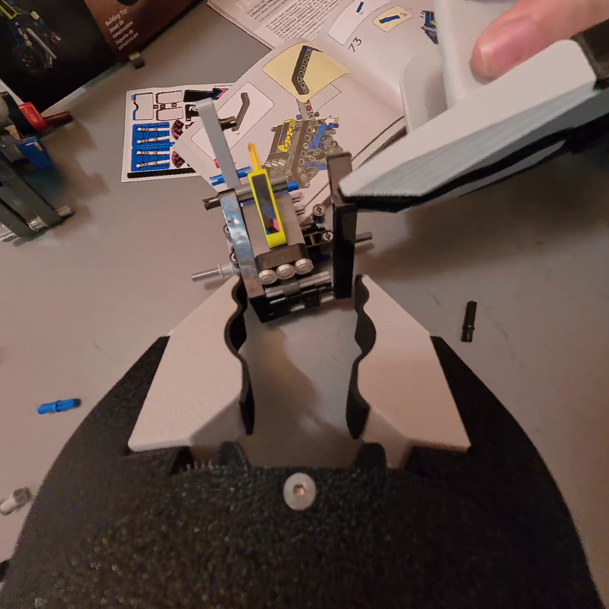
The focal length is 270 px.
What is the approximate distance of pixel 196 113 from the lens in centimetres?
19.2

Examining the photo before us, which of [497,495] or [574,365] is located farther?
[574,365]

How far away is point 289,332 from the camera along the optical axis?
151 mm

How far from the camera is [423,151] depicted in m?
0.081

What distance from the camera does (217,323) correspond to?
98 millimetres

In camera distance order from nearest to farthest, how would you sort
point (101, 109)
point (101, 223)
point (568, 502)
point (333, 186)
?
point (333, 186), point (568, 502), point (101, 223), point (101, 109)

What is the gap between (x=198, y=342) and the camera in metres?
0.089

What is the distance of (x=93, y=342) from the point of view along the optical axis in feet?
0.480

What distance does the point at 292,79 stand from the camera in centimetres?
18.6

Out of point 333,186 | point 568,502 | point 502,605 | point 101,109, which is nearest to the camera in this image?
point 502,605

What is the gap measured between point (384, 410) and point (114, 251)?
173 millimetres

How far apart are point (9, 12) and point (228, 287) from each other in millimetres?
201

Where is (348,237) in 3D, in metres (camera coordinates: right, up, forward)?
(0.017, 0.026, 0.106)

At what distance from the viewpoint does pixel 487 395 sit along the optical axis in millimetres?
73

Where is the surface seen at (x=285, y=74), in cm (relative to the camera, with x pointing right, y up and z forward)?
(-1.3, 15.8, 18.7)

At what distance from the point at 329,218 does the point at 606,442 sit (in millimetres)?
187

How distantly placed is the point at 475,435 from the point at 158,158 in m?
0.222

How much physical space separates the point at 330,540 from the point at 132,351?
14.2 centimetres

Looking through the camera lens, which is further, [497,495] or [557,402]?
[557,402]

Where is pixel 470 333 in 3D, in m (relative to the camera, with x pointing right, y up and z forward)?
(0.090, -0.016, 0.148)

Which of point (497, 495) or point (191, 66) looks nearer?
point (497, 495)

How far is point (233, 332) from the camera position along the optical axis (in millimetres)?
99

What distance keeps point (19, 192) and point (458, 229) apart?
253 millimetres
